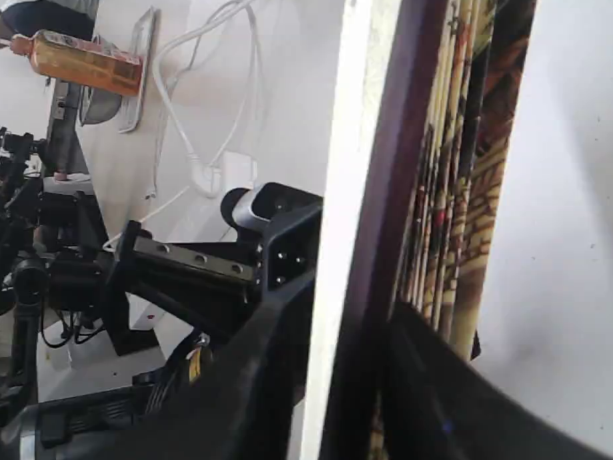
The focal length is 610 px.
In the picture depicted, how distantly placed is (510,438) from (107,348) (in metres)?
1.60

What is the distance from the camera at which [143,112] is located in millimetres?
1227

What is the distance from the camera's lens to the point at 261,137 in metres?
0.65

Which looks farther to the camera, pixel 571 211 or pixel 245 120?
pixel 245 120

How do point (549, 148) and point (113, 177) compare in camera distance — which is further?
point (113, 177)

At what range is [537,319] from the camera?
0.974 feet

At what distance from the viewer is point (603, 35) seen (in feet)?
0.90

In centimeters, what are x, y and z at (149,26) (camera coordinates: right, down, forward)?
(-32.5, -42.3, 126.8)

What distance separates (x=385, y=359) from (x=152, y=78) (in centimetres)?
117.4

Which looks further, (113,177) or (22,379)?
(113,177)

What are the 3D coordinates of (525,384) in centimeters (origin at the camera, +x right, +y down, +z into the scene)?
(10.8, 7.6, 30.1)

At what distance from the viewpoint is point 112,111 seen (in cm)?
152.4

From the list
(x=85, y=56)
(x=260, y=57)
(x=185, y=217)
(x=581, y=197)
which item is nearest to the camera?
(x=581, y=197)

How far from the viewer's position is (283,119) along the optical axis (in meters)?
0.60

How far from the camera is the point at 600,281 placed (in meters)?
0.27

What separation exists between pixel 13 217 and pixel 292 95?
2.916 ft

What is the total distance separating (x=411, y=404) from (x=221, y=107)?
28.60 inches

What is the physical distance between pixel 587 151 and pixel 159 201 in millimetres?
834

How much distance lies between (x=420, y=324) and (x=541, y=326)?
215 millimetres

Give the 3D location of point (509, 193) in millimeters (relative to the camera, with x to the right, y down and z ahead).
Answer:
(108, -19, 320)

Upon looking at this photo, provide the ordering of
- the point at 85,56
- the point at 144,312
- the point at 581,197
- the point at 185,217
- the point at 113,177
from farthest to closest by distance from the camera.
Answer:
the point at 113,177 → the point at 85,56 → the point at 144,312 → the point at 185,217 → the point at 581,197

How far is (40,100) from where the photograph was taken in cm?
354.7

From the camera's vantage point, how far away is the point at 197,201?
0.71 metres
